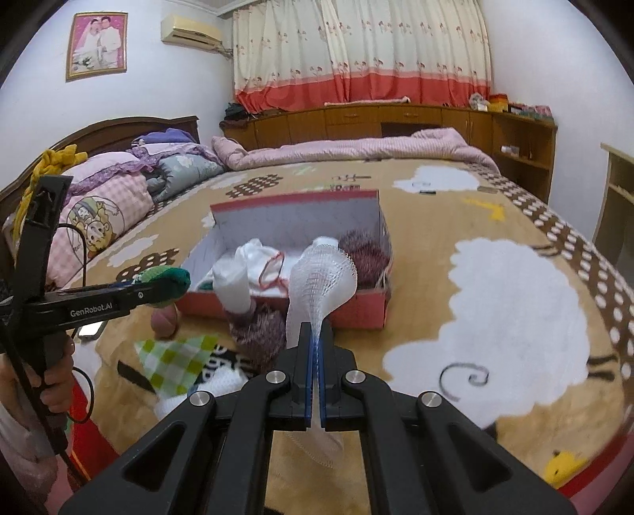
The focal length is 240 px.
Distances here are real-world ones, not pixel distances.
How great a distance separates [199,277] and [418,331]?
319mm

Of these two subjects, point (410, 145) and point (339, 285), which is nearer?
point (339, 285)

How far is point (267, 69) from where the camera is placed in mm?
2072

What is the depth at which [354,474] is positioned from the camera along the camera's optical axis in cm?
13.4

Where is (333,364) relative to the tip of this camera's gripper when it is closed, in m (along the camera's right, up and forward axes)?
(0.005, 0.000, -0.044)

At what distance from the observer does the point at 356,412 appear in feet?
0.213

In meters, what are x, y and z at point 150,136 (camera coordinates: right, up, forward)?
(-0.990, 0.765, 1.036)

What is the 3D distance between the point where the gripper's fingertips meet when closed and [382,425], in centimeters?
7.7

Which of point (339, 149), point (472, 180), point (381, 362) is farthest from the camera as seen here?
point (339, 149)

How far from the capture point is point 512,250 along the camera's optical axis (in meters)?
0.311

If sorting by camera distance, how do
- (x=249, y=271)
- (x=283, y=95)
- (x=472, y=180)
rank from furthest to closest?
(x=283, y=95)
(x=472, y=180)
(x=249, y=271)

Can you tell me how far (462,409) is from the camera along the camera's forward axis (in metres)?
0.156

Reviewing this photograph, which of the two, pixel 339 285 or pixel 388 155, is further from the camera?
pixel 388 155

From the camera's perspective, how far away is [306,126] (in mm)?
2148

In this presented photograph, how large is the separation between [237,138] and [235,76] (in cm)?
81.1

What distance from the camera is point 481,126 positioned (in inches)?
60.54

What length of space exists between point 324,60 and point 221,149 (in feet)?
5.858

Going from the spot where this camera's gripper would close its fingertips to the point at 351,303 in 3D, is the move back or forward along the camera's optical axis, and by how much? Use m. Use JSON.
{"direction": "forward", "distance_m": 0.096}

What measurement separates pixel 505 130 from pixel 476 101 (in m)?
0.561

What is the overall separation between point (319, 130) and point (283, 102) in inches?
25.08

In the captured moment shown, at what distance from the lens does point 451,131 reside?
3.211 ft

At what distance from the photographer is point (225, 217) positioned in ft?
1.266

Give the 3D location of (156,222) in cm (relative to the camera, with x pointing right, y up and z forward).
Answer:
(-61.4, 16.8, 77.0)

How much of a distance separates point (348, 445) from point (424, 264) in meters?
0.254

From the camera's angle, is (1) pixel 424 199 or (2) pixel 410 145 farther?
(2) pixel 410 145

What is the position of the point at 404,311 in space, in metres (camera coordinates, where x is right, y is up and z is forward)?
(0.097, -0.051, 0.257)

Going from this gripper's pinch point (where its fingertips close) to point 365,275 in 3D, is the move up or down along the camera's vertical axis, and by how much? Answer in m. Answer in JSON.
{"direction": "up", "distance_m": 0.026}
